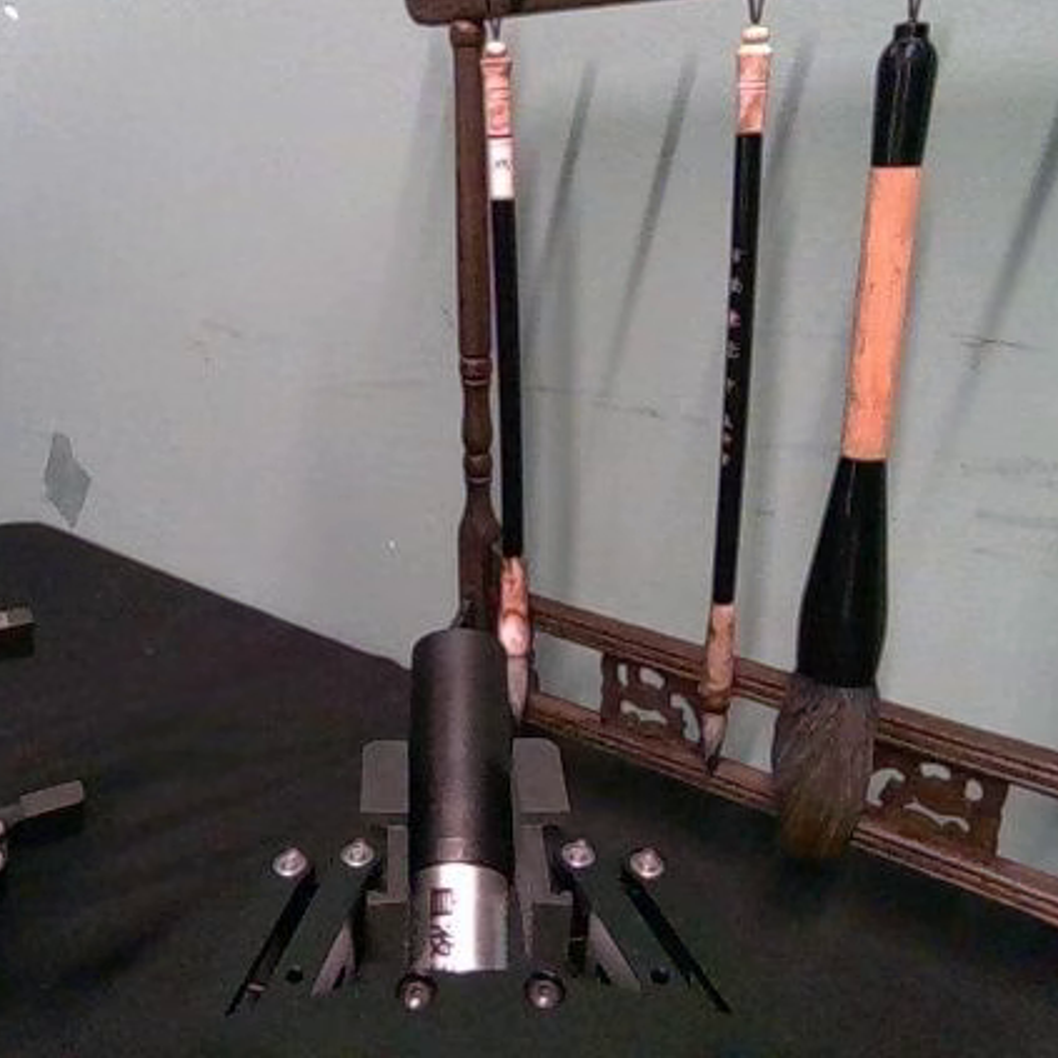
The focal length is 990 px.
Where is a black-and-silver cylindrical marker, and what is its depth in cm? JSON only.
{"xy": [461, 731], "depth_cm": 15.7}
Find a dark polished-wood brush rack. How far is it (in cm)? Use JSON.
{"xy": [946, 771], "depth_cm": 31.7}
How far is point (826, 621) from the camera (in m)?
0.297
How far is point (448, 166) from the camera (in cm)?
44.1
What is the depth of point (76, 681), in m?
0.566
